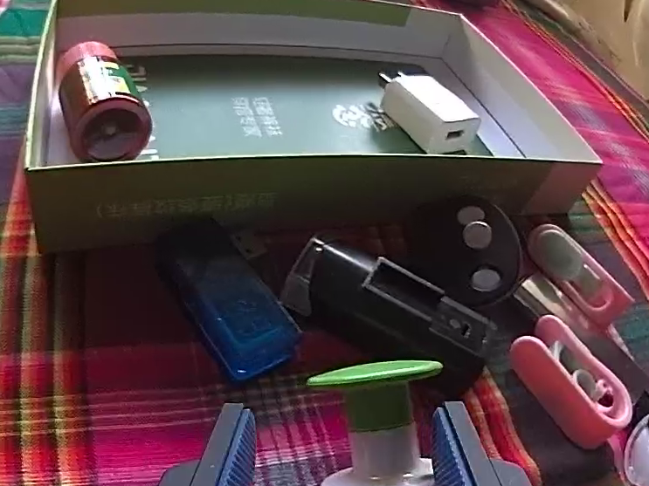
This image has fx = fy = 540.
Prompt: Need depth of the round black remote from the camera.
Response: 7.5in or so.

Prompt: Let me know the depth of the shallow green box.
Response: Maybe 6.8in.

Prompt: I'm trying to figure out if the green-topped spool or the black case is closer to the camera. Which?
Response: The green-topped spool, it seems.

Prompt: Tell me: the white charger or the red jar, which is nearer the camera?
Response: The red jar, by the look of it.

